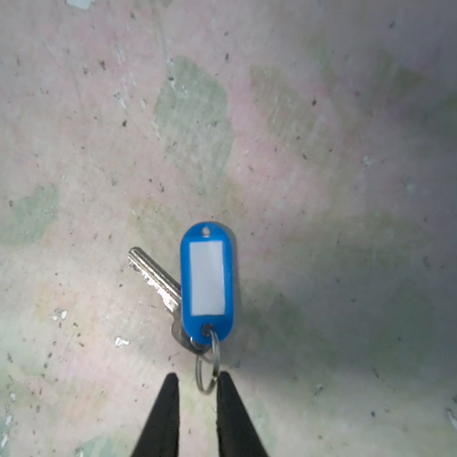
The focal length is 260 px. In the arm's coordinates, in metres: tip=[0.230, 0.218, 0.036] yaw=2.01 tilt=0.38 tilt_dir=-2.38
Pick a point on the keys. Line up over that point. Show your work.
Keys: at (205, 277)
Spot straight below the gripper: (198, 351)
Error right in the image ≈ 0.004 m
Error up in the image ≈ 0.034 m
Image right, in the arm's axes = (cos(yaw), sin(yaw)) = (cos(2.01), sin(2.01)) = (-0.425, 0.905)
Image up, in the arm's axes = (-sin(yaw), cos(yaw)) = (-0.905, -0.425)
Move = error right × image right + error up × image up = 0.004 × (-0.425, 0.905) + 0.034 × (-0.905, -0.425) = (-0.032, -0.011) m
New position = tip + move = (0.230, 0.218) + (-0.032, -0.011) = (0.198, 0.207) m
Length of the move = √((-0.032)² + (-0.011)²) = 0.034 m
Already lined up (within 0.02 m)? 0.034 ≥ 0.02, so no
